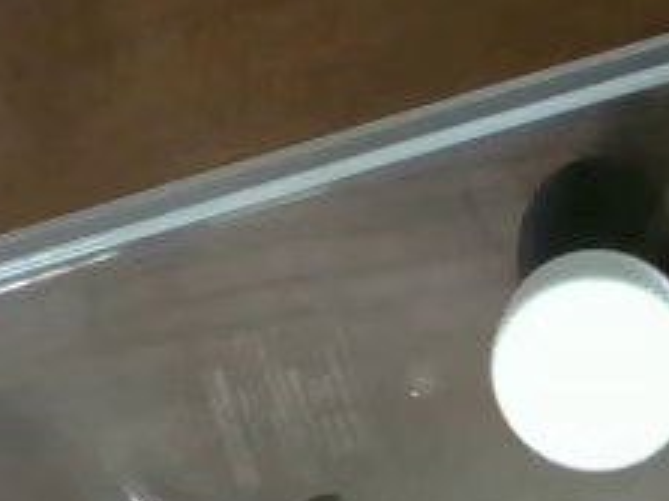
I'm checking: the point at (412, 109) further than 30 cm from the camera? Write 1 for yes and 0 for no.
0
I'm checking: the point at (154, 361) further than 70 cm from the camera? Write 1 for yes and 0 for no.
0
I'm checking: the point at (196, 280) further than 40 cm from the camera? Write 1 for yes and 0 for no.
0
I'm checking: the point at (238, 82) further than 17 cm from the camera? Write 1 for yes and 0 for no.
1
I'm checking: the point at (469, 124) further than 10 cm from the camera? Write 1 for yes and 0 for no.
1
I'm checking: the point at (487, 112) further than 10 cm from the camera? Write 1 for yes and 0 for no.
1
